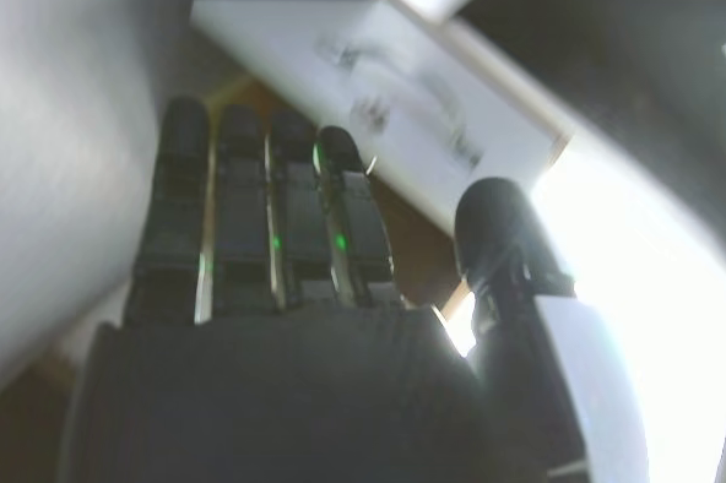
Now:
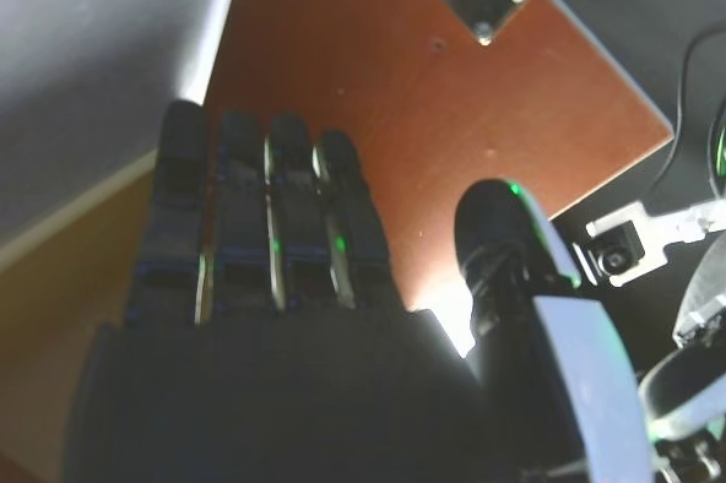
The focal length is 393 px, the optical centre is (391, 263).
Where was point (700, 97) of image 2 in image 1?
out of view
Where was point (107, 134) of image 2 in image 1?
out of view
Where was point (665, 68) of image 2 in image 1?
out of view
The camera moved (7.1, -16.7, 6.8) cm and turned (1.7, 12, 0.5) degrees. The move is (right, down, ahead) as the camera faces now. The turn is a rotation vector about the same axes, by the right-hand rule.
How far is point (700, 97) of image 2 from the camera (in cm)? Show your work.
Match in image 1: out of view, so can't triangulate
Depth ≈ 53.2 cm
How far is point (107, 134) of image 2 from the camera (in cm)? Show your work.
Match in image 1: out of view, so can't triangulate
Depth ≈ 26.2 cm
